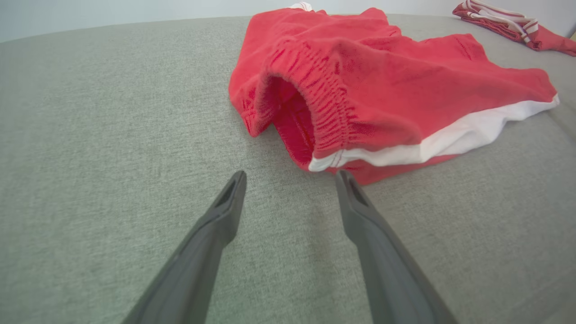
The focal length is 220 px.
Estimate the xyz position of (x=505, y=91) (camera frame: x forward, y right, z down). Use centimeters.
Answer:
(17.9, 18.7, -6.9)

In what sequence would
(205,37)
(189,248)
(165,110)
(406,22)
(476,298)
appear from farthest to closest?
(406,22), (205,37), (165,110), (476,298), (189,248)

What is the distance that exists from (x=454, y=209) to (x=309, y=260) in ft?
0.34

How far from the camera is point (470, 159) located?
0.17 meters

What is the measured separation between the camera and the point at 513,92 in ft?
0.60

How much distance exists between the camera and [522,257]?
12.9 centimetres

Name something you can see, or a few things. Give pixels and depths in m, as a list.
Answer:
- elastic waistband (324, 104): 0.089 m

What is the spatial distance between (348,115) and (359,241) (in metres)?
0.05

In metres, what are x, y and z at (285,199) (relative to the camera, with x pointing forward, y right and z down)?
(0.132, -0.002, 0.017)

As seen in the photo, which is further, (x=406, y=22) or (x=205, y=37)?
(x=406, y=22)

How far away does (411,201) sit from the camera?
0.14m

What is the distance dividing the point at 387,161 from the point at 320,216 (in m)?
0.05

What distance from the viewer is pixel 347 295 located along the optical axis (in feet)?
0.35

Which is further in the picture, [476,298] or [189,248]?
[476,298]

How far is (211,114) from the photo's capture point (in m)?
0.17

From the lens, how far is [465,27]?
382 millimetres

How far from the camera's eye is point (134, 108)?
16.6 cm

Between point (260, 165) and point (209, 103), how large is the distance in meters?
0.07
